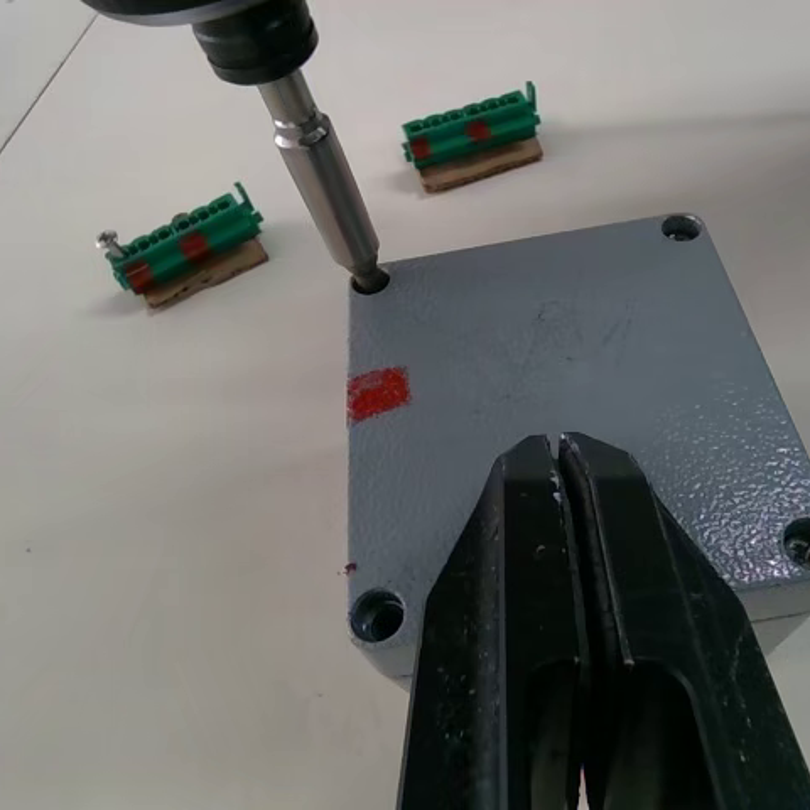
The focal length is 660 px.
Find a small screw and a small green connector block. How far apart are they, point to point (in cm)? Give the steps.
Small screw: pixel (107, 243), depth ~ 20.2 cm
Small green connector block: pixel (448, 135), depth ~ 22.7 cm
Offset in the image plane ~ 11.3 cm
Depth offset = 22.7 - 20.2 = 2.5 cm
Distance = sqrt(offset in the image plane**2 + depth offset**2) = sqrt(11.3**2 + 2.5**2) = 11.6 cm
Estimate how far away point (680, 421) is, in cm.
10.6
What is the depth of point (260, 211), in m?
0.24
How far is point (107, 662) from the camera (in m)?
0.15
